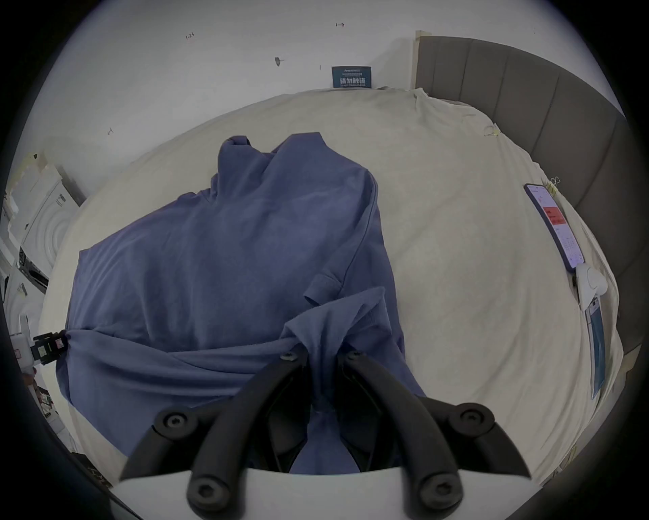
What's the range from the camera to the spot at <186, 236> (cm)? approx. 18.0 cm
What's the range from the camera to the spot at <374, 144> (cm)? approx. 24.6 cm
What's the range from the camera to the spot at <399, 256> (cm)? approx. 15.1 cm
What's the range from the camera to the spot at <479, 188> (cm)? approx. 18.4 cm
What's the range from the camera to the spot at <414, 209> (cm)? approx. 17.5 cm
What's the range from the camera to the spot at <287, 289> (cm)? approx. 14.4 cm
